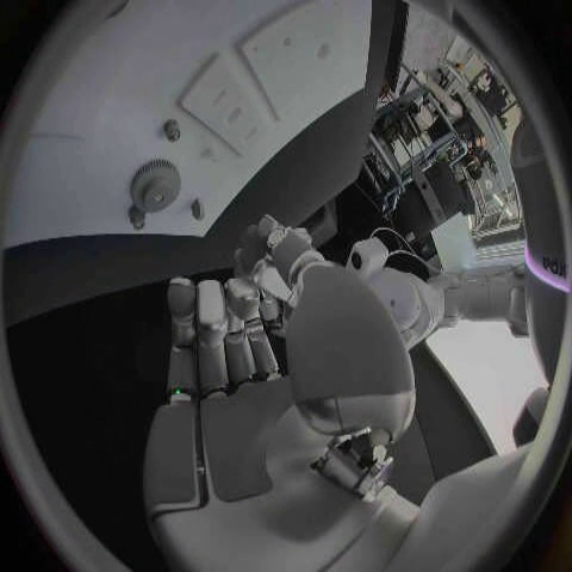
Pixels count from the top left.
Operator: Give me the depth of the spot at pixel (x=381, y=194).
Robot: ~1164 mm
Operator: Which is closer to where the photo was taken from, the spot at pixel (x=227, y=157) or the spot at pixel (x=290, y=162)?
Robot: the spot at pixel (x=227, y=157)
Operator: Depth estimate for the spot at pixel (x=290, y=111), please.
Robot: ~168 mm
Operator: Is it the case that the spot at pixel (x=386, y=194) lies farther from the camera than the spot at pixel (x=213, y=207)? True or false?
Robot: true
